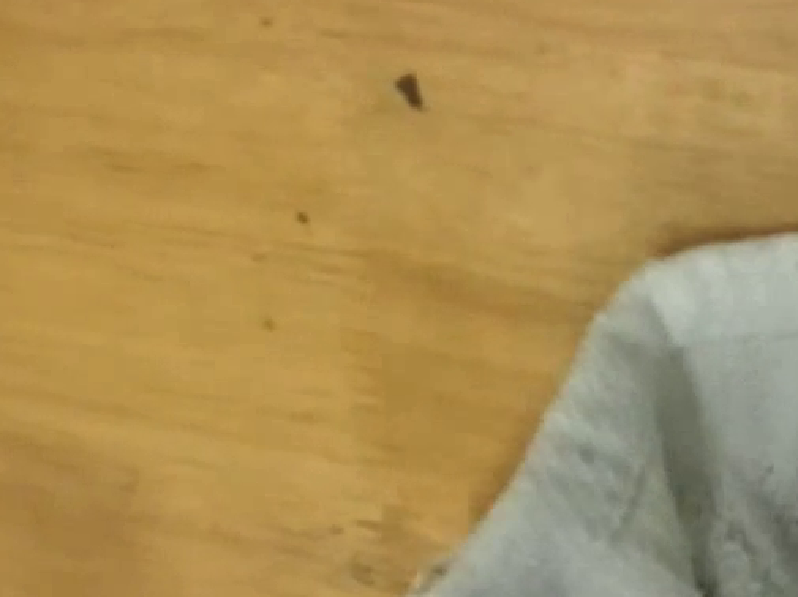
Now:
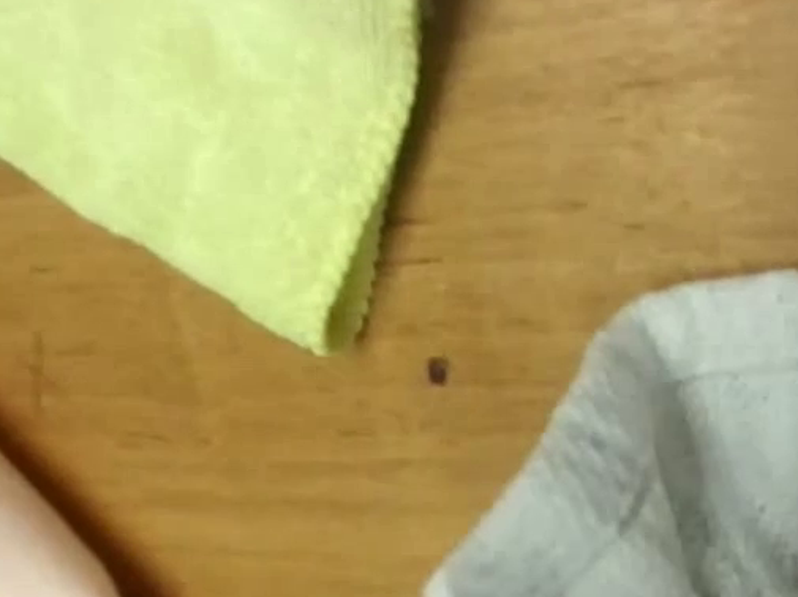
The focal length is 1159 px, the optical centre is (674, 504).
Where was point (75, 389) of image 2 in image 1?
out of view
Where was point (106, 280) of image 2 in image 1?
out of view
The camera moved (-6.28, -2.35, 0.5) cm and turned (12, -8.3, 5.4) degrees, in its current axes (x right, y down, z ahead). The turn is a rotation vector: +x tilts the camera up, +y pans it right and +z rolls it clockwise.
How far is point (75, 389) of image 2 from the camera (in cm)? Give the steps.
Match in image 1: out of view, so can't triangulate
Depth ~ 23.0 cm
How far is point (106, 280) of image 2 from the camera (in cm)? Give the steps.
Match in image 1: out of view, so can't triangulate
Depth ~ 21.6 cm
